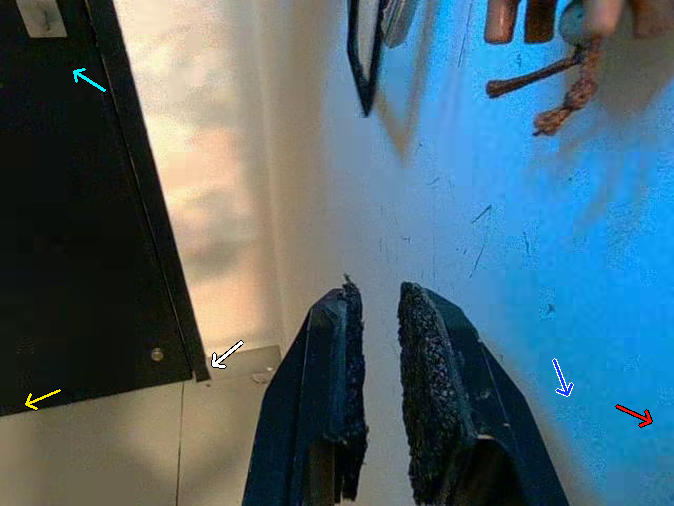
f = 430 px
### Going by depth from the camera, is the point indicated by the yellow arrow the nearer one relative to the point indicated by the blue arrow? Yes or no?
no

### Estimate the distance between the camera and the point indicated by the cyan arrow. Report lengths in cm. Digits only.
64.2

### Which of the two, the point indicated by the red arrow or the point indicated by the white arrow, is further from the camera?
point indicated by the white arrow

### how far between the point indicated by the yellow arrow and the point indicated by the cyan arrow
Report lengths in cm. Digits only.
72.1

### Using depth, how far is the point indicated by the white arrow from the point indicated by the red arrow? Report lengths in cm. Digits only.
96.5

